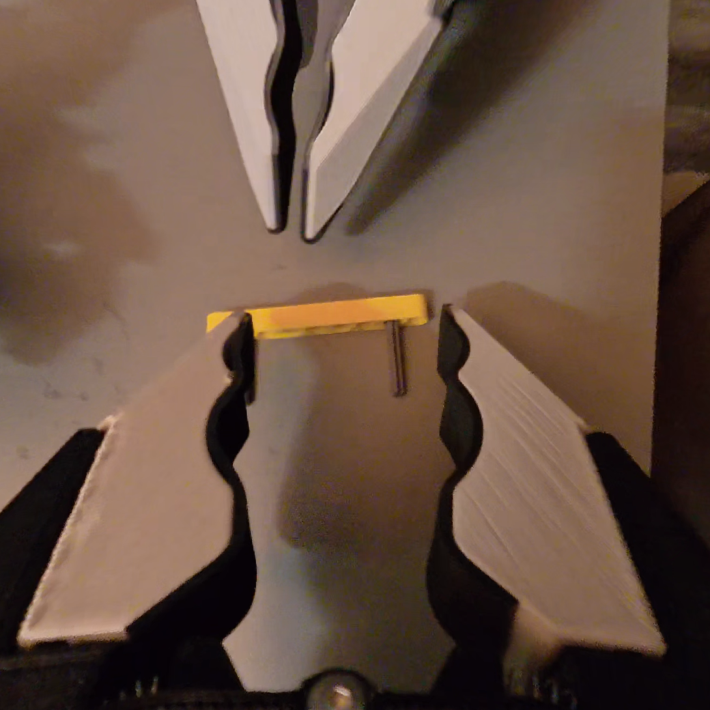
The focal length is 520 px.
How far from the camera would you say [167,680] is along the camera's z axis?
0.065 metres

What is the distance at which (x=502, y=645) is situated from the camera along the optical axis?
6.6cm

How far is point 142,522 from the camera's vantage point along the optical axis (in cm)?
7.5

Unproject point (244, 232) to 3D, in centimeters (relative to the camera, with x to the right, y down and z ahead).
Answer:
(-4.0, -4.3, 18.9)

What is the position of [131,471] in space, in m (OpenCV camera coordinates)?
(-0.036, 0.019, 0.083)

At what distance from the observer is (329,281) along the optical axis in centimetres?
18.0

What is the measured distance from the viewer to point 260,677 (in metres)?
0.137

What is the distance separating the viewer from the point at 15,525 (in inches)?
2.89

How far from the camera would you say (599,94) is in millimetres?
199

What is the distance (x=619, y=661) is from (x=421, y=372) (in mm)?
110

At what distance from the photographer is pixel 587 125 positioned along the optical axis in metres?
0.194

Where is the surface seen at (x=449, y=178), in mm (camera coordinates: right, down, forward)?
(33, -62, 191)

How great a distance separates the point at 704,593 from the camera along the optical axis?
0.067m
